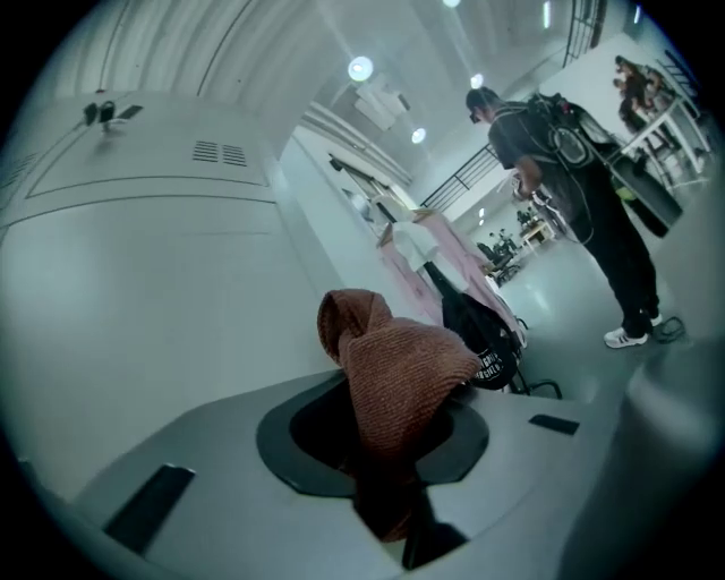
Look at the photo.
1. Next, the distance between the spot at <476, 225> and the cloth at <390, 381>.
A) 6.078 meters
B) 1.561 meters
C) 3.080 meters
A
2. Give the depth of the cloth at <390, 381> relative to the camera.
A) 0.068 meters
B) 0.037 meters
A
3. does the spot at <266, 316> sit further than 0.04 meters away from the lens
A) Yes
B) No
A
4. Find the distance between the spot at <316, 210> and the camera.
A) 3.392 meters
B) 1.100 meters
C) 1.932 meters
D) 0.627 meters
B
